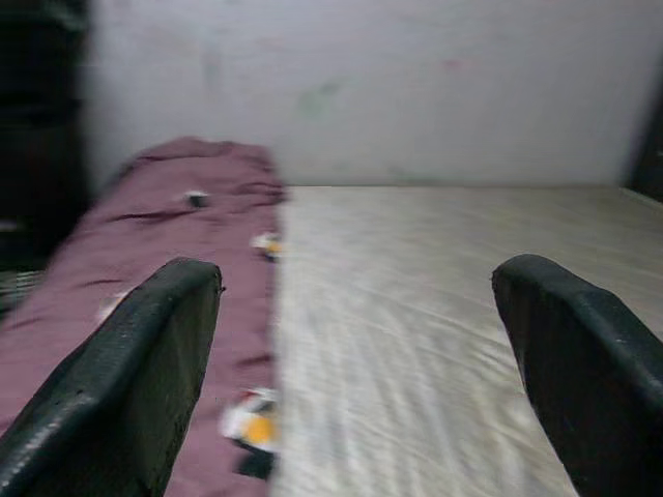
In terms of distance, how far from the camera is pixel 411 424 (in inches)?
21.98

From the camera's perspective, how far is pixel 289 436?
53.4 centimetres

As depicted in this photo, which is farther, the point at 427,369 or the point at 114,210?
the point at 114,210

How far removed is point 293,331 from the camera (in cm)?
71.9

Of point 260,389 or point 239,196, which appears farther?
point 239,196

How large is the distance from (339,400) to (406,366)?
0.127m

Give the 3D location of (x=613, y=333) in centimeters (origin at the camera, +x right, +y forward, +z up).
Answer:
(4.4, 6.6, -1.4)

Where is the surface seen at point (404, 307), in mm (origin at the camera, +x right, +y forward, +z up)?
(135, 797, -116)

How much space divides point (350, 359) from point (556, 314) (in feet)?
2.000

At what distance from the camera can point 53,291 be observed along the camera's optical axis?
2.580 feet

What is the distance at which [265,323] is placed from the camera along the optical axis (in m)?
0.708

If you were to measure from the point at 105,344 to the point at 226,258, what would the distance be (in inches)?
33.33

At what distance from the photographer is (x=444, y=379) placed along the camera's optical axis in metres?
0.632

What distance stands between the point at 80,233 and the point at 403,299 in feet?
2.422

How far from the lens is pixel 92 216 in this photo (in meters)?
1.011

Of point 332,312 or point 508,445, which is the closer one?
point 508,445

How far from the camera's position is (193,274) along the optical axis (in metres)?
0.086

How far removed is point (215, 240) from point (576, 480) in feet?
3.048

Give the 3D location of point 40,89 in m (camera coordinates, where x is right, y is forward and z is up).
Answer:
(-0.640, 0.922, 0.342)

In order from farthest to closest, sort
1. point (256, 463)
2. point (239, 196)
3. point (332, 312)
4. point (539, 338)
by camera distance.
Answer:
point (239, 196) → point (332, 312) → point (256, 463) → point (539, 338)

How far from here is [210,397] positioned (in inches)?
21.84

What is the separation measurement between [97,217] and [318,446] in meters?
0.786

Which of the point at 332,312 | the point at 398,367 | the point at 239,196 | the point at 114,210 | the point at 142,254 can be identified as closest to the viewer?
the point at 398,367
